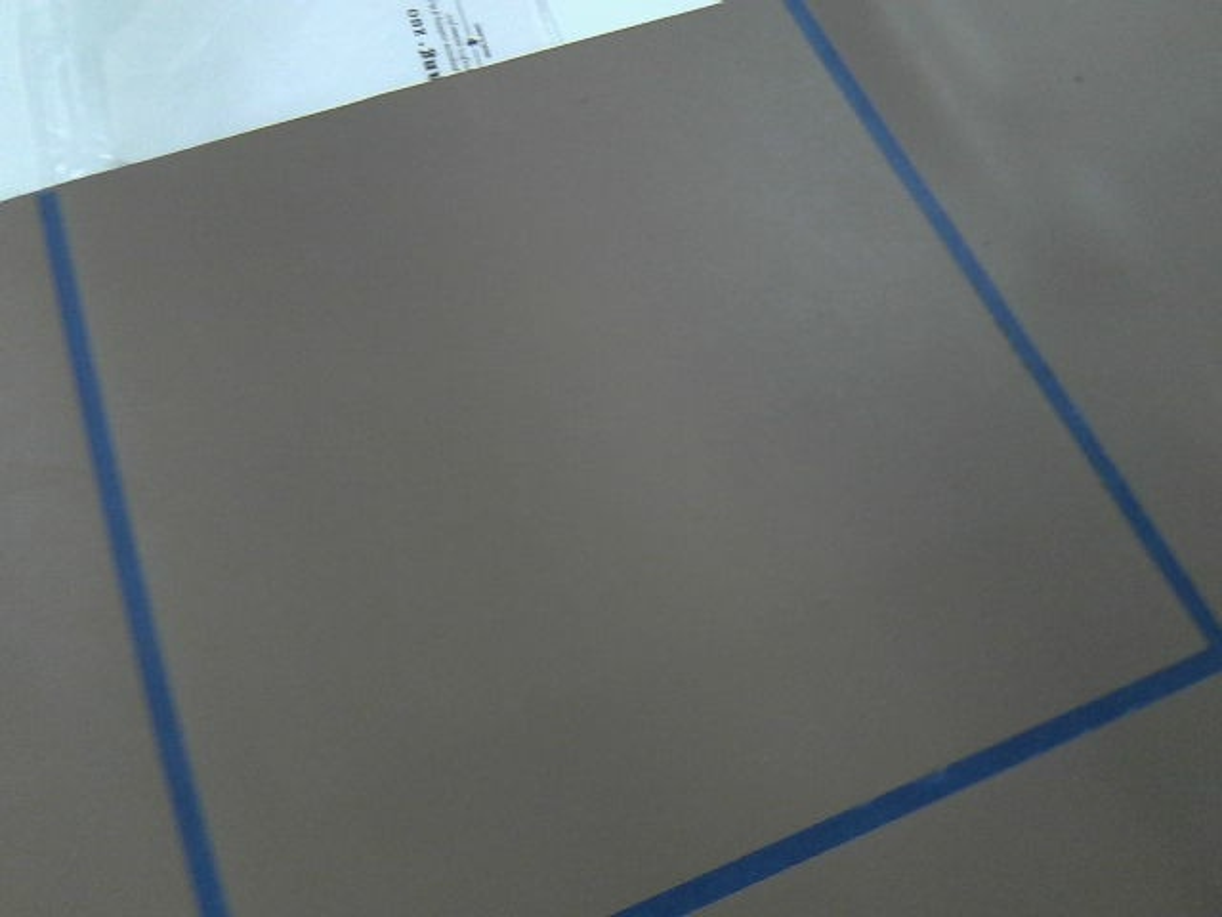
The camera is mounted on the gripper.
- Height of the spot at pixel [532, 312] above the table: 0mm.
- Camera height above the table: 357mm.
